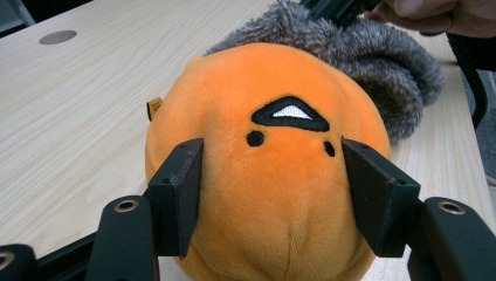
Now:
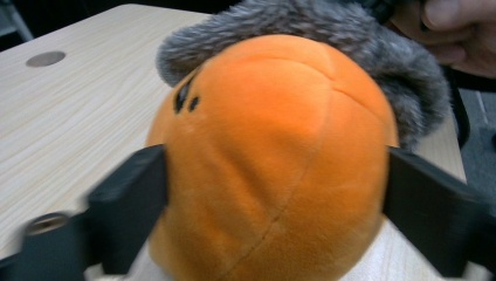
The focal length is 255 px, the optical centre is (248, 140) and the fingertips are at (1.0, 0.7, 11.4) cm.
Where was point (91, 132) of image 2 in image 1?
[107, 99]
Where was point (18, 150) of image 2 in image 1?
[38, 116]
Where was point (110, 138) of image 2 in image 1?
[125, 104]
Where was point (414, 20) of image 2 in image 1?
out of view
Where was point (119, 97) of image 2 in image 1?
[132, 68]
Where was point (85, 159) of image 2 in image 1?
[103, 122]
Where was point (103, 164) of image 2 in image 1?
[120, 126]
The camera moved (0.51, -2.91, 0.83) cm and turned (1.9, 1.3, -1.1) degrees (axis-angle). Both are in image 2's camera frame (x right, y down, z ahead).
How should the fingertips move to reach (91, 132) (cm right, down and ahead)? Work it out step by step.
Same point in image 1: (107, 99)
Lens distortion: small
Without the rotation = (107, 99) rotated by (-1.9, -1.3, 1.1) degrees = (101, 104)
Parallax in y = 104 - 132 = -28 px
Pixels from centre = 104 - 140 = -36 px
Depth = (focal length × move down - pixels from centre × move ahead) / parallax = (255 × (-2.91) - (-36) × 0.83) / (-28) = (-742.05 - (-29.88)) / (-28) = -712.17 / (-28) = 25.4 cm
Right of the camera = (x - centre x) × depth / focal length = (91 - 248) × 25.4 / 255 = -15.6 cm
Down from the camera = (y - centre y) × depth / focal length = (132 - 140) × 25.4 / 255 = -0.8 cm
Offset = (right, down, depth) - fingertips = (-15.6, -0.8, 25.4) - (1.0, 0.7, 11.4) = (-16.6, -1.5, 14.0) cm
Would closing now pinch that exact spot? no
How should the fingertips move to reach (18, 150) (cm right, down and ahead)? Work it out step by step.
Same point in image 1: (38, 116)
Lens distortion: small
Without the rotation = (38, 116) rotated by (-1.9, -1.3, 1.1) degrees = (29, 120)
Parallax in y = 120 - 150 = -30 px
Pixels from centre = 120 - 140 = -20 px
Depth = (focal length × move down - pixels from centre × move ahead) / parallax = (255 × (-2.91) - (-20) × 0.83) / (-30) = (-742.05 - (-16.6)) / (-30) = -725.45 / (-30) = 24.2 cm
Right of the camera ≈ -22.1 cm
Down from the camera ≈ 0.9 cm
Offset = (right, down, depth) - fingertips = (-22.1, 0.9, 24.2) - (1.0, 0.7, 11.4) = (-23.1, 0.2, 12.8) cm
Would closing now pinch that exact spot? no
